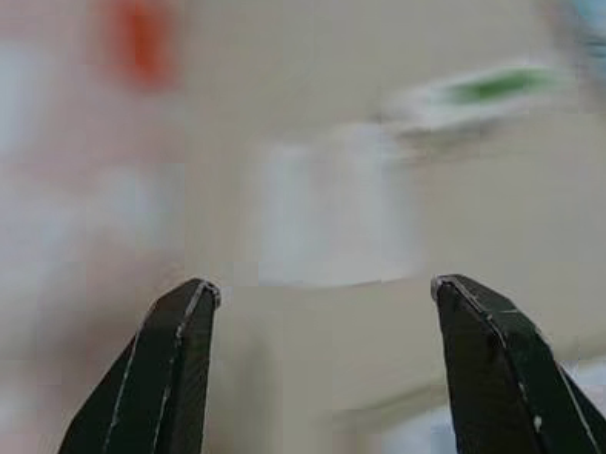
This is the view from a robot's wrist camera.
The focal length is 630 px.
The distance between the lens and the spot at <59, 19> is 10.5 in.
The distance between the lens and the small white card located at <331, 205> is 14.3 in.
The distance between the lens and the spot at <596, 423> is 2.9 in.
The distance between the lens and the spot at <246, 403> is 12.6 in.
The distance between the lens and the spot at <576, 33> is 18.0 in.
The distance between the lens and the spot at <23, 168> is 9.2 in.
